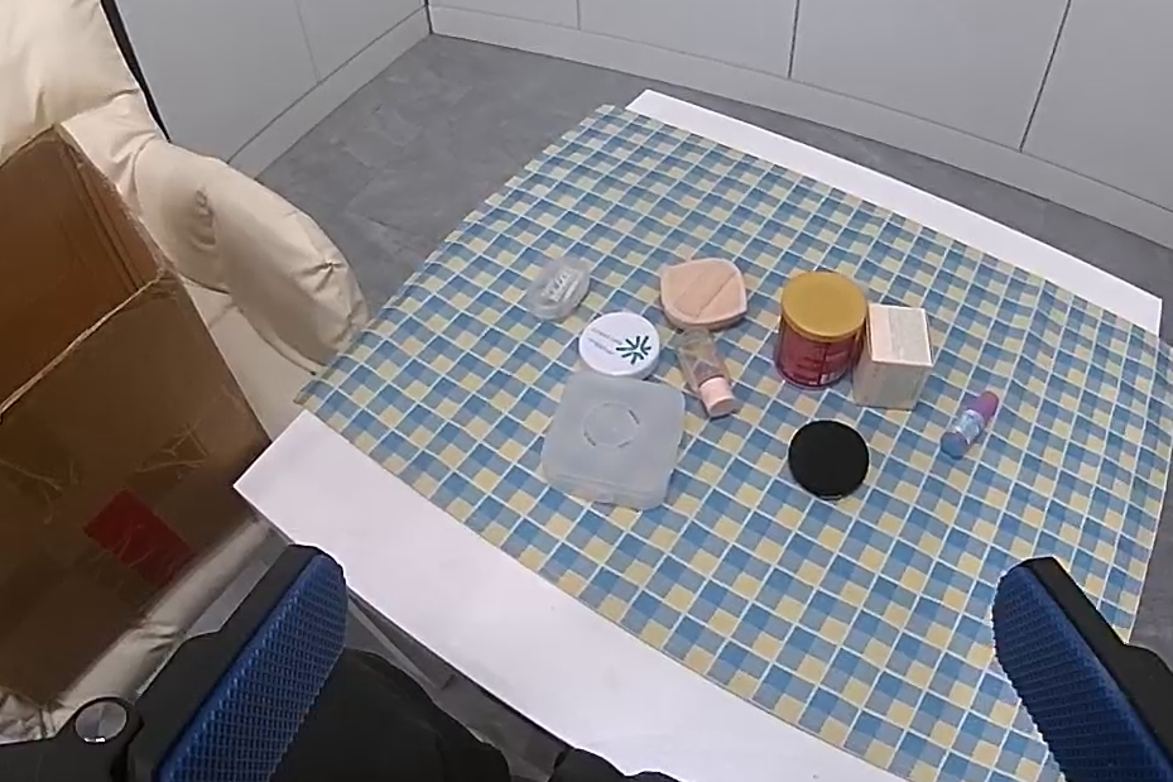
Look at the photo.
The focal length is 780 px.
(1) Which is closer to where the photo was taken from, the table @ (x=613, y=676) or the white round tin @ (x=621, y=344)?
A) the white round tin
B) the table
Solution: B)
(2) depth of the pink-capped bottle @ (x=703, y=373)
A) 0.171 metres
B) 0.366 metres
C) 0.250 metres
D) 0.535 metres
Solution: D)
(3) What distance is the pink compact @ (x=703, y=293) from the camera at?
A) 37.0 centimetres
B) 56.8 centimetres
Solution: B)
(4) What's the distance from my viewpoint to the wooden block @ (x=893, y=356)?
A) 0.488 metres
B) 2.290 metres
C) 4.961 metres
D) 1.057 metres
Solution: A)
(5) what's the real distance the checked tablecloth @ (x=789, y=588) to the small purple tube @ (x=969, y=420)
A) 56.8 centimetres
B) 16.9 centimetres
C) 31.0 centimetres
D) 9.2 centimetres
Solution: B)
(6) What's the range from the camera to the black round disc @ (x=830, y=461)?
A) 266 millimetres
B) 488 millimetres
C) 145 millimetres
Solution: B)
